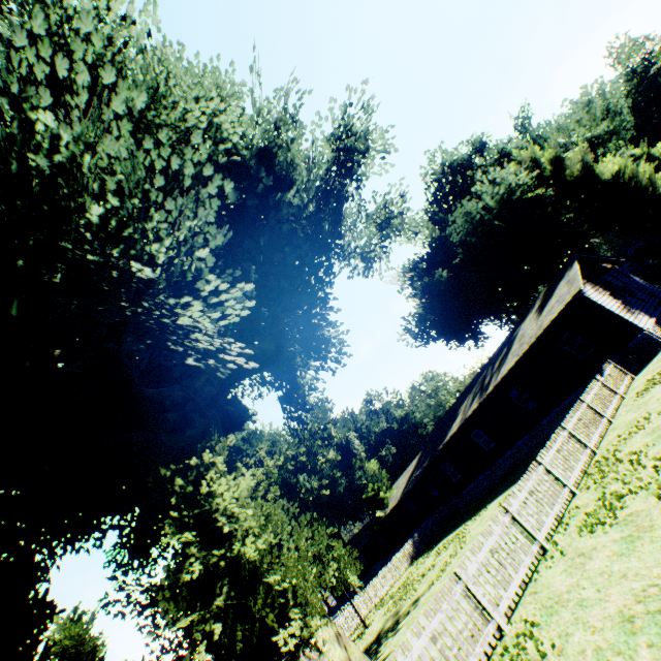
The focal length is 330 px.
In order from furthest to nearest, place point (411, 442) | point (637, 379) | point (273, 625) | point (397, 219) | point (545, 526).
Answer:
1. point (411, 442)
2. point (397, 219)
3. point (637, 379)
4. point (545, 526)
5. point (273, 625)

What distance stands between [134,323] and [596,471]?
15.2 metres

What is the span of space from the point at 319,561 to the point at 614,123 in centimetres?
4598

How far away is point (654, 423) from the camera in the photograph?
926 cm

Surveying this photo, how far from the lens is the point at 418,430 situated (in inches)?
2297

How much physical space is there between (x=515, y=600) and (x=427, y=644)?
243 centimetres

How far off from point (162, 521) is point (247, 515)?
2.01m

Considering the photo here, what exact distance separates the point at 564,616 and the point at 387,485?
1728 inches

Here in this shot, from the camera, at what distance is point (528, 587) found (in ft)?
24.5

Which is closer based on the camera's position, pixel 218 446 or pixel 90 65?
pixel 218 446

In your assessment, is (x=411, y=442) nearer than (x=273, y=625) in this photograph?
No

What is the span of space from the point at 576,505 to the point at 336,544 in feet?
57.8

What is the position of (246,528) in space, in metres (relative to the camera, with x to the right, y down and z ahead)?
(-2.12, 4.98, 8.33)

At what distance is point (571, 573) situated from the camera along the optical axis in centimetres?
646

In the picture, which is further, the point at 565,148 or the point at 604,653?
the point at 565,148

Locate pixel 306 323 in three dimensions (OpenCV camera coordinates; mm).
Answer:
(-1478, -409, 20125)

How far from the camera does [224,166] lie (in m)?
20.0

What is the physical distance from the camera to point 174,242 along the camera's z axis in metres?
9.96

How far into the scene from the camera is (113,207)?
440 inches

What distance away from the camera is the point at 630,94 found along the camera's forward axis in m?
61.5

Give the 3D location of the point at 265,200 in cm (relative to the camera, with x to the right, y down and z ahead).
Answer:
(-544, -1093, 2788)

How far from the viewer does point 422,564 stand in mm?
22562

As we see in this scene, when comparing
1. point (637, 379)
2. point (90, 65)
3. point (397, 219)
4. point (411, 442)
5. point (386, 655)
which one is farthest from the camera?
point (411, 442)
